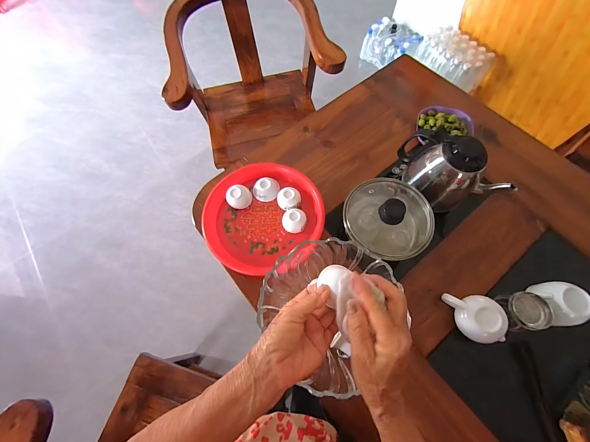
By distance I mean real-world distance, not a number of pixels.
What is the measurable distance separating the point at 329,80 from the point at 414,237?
4.976 feet

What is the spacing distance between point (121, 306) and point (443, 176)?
4.686 feet

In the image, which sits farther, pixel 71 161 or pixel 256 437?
pixel 71 161

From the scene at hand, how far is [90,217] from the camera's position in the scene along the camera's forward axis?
143.8 centimetres

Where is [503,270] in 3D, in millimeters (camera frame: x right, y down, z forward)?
(414, 99, 521)

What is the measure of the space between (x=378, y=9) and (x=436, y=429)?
2374mm

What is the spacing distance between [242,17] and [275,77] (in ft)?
0.83

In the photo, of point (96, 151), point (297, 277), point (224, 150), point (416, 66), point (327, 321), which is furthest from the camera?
point (96, 151)

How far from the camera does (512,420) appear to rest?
45.2 cm

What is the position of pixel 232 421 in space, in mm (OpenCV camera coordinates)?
(-60, 192, 251)

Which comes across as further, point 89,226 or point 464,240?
point 89,226

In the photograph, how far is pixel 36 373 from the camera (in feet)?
3.99

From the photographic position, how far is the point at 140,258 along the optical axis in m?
1.34

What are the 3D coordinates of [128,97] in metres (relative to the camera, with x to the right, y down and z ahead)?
(-1.078, -0.801, 1.696)

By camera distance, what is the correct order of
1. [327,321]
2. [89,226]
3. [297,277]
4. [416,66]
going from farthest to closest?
[89,226] > [416,66] > [297,277] > [327,321]

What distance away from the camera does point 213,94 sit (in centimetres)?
122.7

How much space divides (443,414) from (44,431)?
2.511 ft

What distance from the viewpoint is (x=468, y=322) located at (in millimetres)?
456

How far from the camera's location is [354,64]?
70.24 inches

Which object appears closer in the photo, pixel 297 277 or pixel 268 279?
pixel 268 279

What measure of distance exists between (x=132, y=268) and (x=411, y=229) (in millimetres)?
1330

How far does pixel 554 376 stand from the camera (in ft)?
1.50

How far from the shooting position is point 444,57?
129.4 cm
